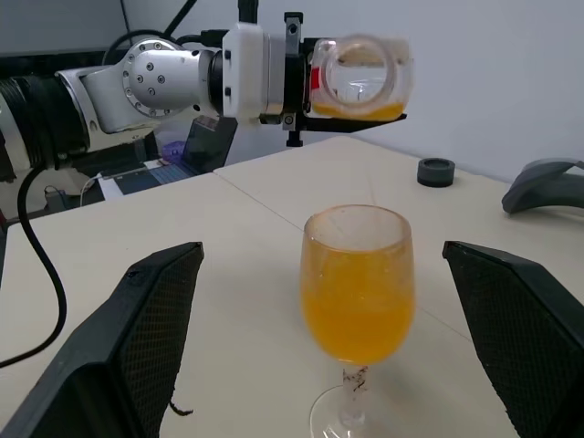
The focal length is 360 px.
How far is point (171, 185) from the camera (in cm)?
72.3
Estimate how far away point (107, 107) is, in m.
0.267
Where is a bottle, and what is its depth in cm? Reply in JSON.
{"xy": [368, 86], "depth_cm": 21.4}
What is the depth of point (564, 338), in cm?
6.0
